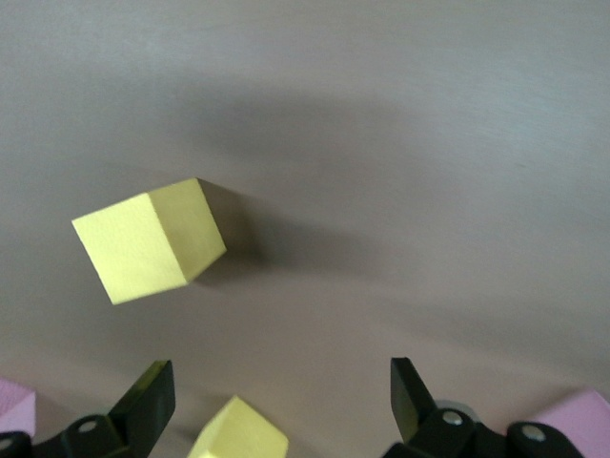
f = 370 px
[request] Are my fingertips within 80 centimetres of the pink block at 17,400?
[reply] yes
[request] Compute the distance along the gripper's forward axis from the finger tips to the yellow block at 153,240. Report lengths in centimeters. Number only.
[reply] 6
[request] How far does the yellow block at 153,240 sit to either side of the jaws? Report lengths in centimeters. Number only. Use signs: + is right.
[reply] -8
[request] To line the tool tip up with the yellow block at 153,240, do you move up or down in the image?
[reply] up
